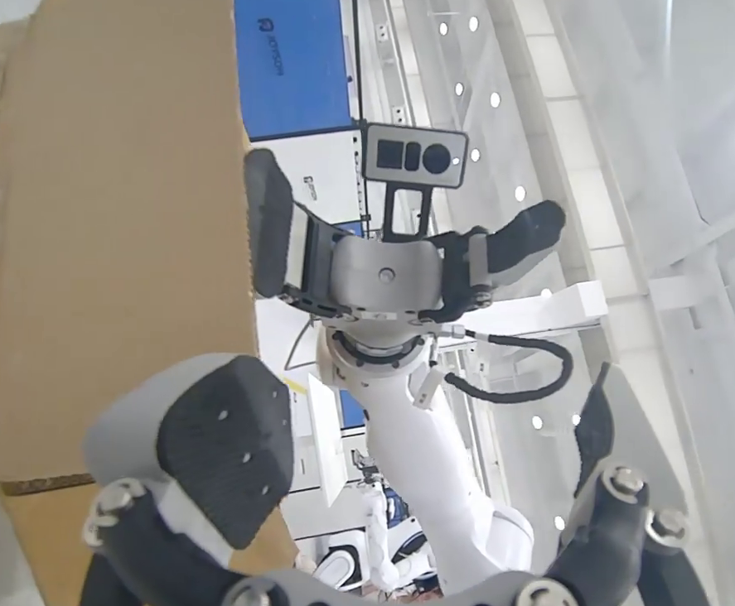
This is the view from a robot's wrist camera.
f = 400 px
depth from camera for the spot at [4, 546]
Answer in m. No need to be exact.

Its depth is about 0.30 metres.

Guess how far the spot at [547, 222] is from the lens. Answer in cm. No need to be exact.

Around 15 centimetres.

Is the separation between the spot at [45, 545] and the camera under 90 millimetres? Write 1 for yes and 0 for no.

0

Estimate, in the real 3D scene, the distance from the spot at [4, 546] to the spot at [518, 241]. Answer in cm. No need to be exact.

About 44 centimetres.

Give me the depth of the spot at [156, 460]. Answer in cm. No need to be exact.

7 centimetres.

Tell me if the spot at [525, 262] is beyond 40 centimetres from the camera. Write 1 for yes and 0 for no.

0

